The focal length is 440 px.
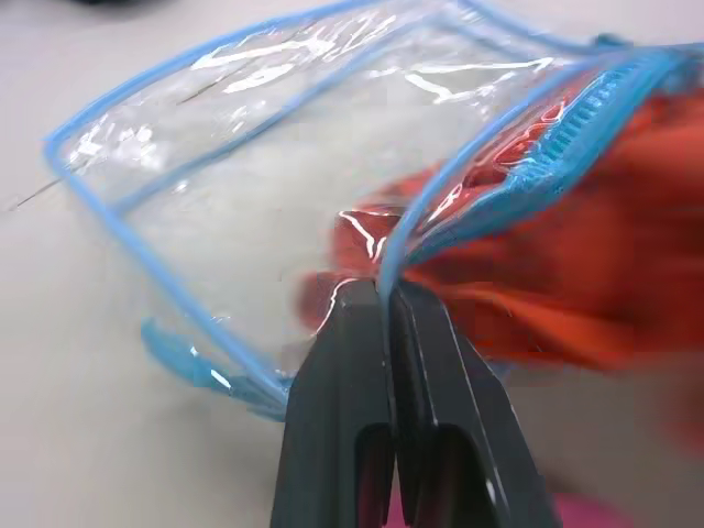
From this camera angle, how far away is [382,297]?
0.083 meters

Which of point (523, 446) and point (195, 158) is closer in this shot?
point (523, 446)

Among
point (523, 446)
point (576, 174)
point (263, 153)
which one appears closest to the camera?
point (523, 446)

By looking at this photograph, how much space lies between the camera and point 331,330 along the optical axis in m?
0.072

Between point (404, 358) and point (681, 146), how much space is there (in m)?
0.094

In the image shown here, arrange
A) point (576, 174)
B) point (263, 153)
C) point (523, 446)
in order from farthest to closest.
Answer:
point (263, 153) > point (576, 174) > point (523, 446)

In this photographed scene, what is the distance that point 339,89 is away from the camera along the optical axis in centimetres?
24.4

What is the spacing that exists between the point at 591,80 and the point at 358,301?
0.308 ft

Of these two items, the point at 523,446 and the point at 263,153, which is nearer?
the point at 523,446

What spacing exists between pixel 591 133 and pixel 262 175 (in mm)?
147

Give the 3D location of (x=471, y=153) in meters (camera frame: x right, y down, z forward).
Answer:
(0.031, -0.029, 0.111)

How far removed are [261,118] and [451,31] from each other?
0.438ft

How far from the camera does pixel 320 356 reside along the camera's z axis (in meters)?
0.068

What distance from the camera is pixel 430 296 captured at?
0.080 m

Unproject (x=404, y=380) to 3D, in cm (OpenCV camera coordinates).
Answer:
(0.8, 1.8, 6.8)

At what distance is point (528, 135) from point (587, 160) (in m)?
0.015

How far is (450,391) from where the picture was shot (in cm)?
6.1

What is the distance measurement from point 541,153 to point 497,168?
0.010 meters

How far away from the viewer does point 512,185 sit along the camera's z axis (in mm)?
92

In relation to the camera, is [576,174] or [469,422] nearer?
[469,422]

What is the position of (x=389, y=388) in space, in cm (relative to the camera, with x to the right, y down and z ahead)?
(0.6, 1.8, 6.4)

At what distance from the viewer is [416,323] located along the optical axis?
0.234ft

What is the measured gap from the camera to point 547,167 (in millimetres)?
95
